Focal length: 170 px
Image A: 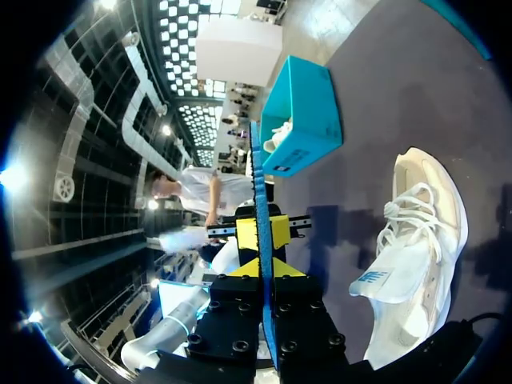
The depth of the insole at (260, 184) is 0.10 m.
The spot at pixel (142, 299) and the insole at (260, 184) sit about 7.69 m from each other.
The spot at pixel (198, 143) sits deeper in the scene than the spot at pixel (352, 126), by 7.19 m.
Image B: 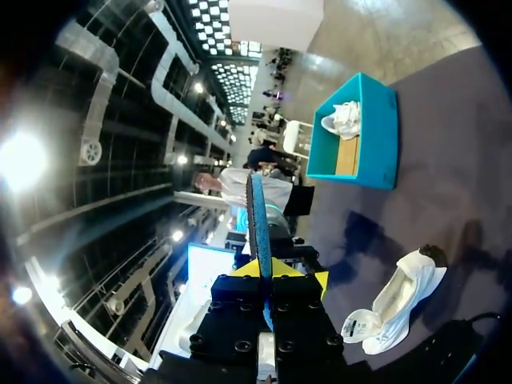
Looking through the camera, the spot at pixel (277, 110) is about 6.36 m away.
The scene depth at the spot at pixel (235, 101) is 6.62 m.
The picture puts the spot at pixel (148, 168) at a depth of 4.21 m.
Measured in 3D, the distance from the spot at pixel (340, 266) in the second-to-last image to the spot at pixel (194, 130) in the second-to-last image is 8.52 m.
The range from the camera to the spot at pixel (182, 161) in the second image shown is 5.89 m.
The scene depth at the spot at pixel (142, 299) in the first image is 4.34 m.
